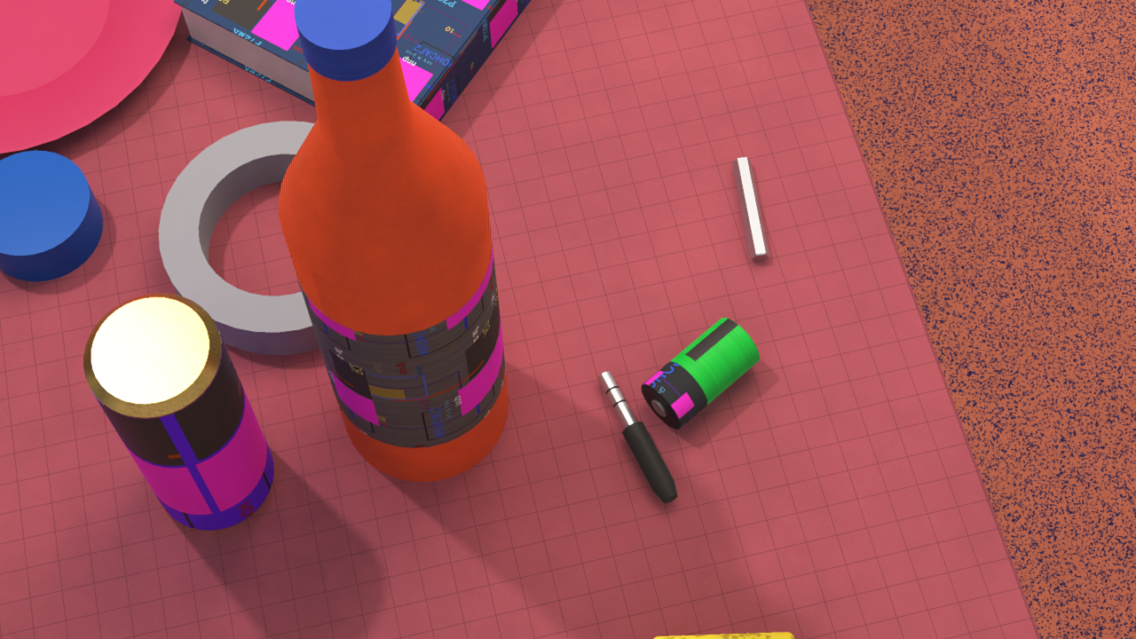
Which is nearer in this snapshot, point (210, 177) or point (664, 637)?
point (664, 637)

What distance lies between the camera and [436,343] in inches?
26.92

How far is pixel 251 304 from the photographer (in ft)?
2.679

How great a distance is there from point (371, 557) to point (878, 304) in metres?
0.262

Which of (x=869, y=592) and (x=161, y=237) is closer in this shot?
(x=869, y=592)

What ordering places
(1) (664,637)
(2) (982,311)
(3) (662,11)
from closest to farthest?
1. (1) (664,637)
2. (3) (662,11)
3. (2) (982,311)

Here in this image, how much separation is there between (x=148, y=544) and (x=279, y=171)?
0.192 metres

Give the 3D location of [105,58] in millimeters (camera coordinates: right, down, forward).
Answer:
(-231, -131, 896)

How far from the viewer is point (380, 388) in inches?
28.09

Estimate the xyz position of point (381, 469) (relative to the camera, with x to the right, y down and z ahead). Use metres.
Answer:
(-0.084, 0.067, 0.802)

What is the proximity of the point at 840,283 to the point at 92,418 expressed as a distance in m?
0.352

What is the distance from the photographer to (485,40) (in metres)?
0.889

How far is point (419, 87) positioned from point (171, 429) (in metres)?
0.242

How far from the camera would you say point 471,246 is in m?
0.646

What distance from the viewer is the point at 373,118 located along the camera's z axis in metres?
0.580

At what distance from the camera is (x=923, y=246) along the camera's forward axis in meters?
1.923

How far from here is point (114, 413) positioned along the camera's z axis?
2.233 ft
